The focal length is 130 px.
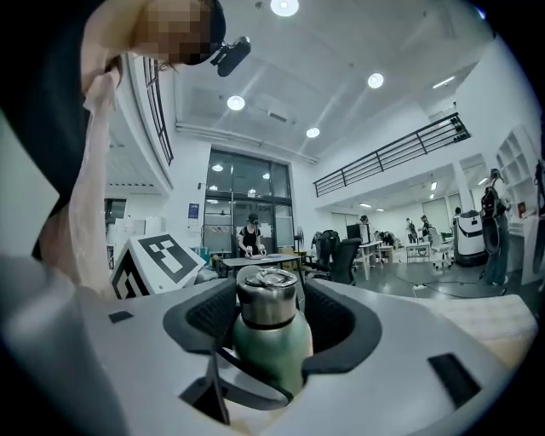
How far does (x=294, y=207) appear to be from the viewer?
5.351 meters

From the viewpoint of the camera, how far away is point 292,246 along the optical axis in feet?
16.762

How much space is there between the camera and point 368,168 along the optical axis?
369.7 cm

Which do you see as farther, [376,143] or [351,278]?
[376,143]

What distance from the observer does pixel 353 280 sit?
50.07 inches

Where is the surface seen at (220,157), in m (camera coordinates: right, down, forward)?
(-1.914, -2.264, 4.428)

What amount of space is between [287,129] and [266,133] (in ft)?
2.702

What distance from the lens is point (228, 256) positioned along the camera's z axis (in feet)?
12.786

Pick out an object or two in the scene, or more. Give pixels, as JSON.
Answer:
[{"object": "lid", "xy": [266, 294]}]

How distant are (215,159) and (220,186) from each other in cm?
108.4

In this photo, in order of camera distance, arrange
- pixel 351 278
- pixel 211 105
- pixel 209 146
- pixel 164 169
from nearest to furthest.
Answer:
pixel 351 278
pixel 164 169
pixel 211 105
pixel 209 146

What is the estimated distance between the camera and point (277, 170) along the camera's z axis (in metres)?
5.641

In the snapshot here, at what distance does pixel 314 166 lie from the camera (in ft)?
20.001

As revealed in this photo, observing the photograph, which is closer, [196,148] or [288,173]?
[196,148]

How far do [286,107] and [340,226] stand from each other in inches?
237.40

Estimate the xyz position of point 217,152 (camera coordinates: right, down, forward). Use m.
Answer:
(-2.026, -2.477, 4.398)

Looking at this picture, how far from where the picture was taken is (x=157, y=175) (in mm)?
2103

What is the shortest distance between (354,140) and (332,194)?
237.3 cm
